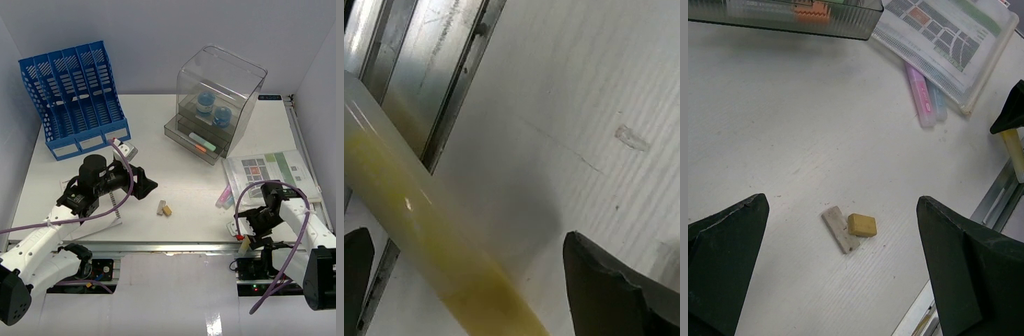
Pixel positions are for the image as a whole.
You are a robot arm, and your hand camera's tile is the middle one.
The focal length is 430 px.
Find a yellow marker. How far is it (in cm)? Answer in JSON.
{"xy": [424, 218], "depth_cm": 13.5}
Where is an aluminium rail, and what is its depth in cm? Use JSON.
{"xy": [452, 10], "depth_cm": 12.6}
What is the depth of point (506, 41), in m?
0.129
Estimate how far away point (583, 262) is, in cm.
11.9
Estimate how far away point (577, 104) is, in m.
0.137
